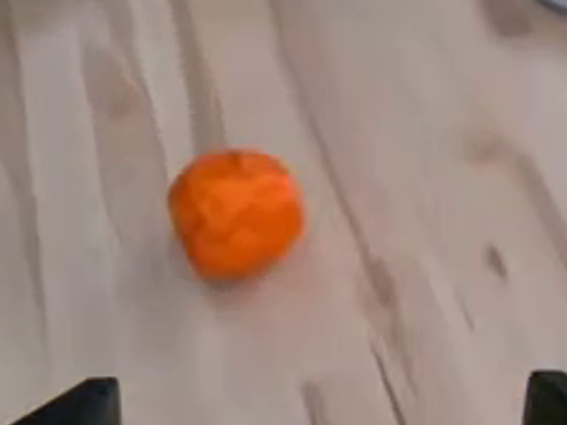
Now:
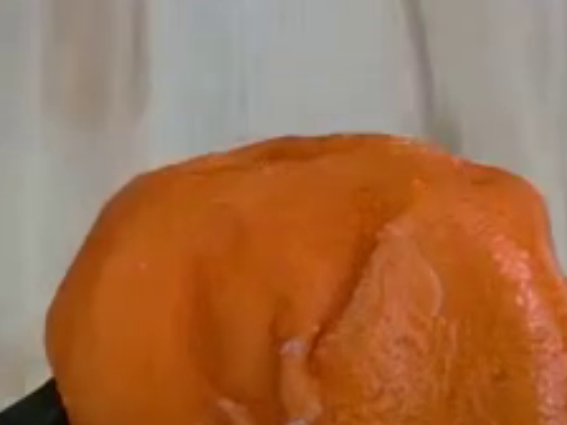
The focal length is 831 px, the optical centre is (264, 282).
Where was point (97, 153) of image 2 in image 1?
[161, 313]
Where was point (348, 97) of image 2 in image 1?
[315, 259]
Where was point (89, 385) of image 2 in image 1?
moved
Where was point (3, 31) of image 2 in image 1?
[85, 250]
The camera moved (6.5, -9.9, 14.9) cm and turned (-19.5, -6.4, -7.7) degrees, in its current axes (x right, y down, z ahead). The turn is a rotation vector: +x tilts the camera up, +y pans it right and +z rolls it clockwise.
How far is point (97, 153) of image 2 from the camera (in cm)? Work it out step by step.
Same point in image 1: (161, 313)
Lens distortion: small
Without the rotation = (161, 313) rotated by (19.5, 6.4, 7.7) degrees = (269, 15)
Shift in x = 269 − 97 = 172 px
Pixels from centre = 269 − 264 = 5 px
Depth = (focal length × move right − pixels from centre × move ahead) ÷ shift = (831 × 6.5 − 5 × 14.9) ÷ 172 = (5401.5 − 74.5) ÷ 172 = 5327 ÷ 172 = 31.0 cm
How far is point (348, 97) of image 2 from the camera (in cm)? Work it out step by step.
Same point in image 1: (315, 259)
Lens distortion: small
Without the rotation = (315, 259) rotated by (19.5, 6.4, 7.7) degrees = (440, -26)
Shift in y = -26 − 97 = -123 px
Pixels from centre = -26 − 282 = -308 px
Depth = (focal length × move down − pixels from centre × move ahead) ÷ shift = (831 × (-9.9) − (-308) × 14.9) ÷ (-123) = (-8226.9 − (-4589.2)) ÷ (-123) = -3637.7 ÷ (-123) = 29.6 cm
